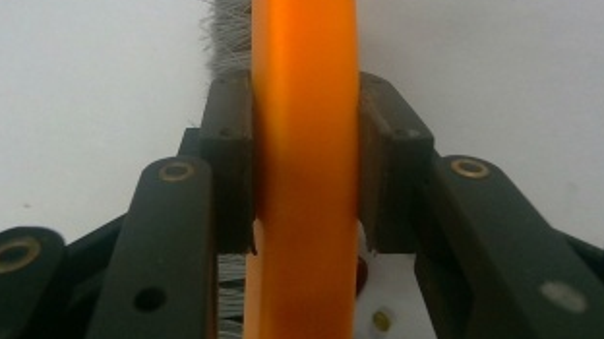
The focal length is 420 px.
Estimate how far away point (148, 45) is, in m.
0.173
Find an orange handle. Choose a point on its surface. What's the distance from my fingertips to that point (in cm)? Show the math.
Where the fingertips would meet: at (299, 134), depth ≈ 11.2 cm
Orange handle: at (299, 299), depth ≈ 8.4 cm
Ahead = object depth - fingertip depth = 8.4 - 11.2 = -2.8 cm
Right of the fingertips ≈ -0.2 cm
Down from the fingertips ≈ 3.1 cm
Total distance = √(ahead² + right² + down²) = √((-2.8)² + (-0.2)² + 3.1²) = 4.2 cm
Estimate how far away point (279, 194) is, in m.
0.084
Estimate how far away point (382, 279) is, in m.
0.123
